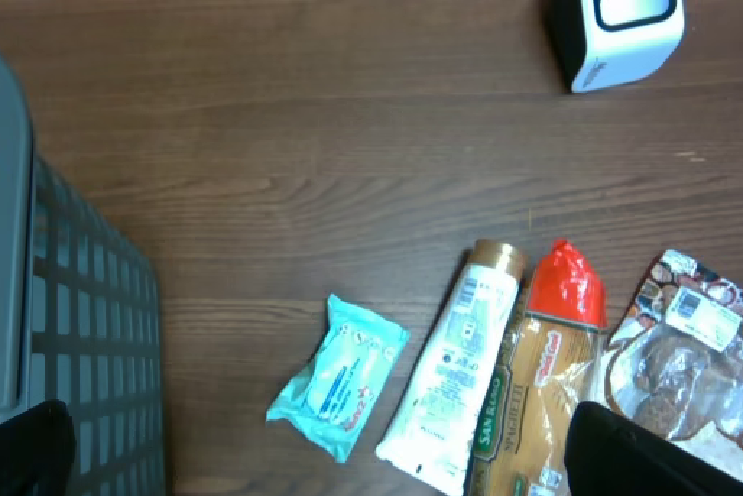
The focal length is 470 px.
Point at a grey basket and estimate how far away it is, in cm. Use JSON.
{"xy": [3, 298], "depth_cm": 17.3}
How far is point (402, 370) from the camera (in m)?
0.43
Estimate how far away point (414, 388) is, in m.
0.41
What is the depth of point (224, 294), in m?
0.46
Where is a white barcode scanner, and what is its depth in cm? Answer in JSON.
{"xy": [617, 36], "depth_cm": 41.9}
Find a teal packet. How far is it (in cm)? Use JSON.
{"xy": [325, 399], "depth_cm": 40.0}
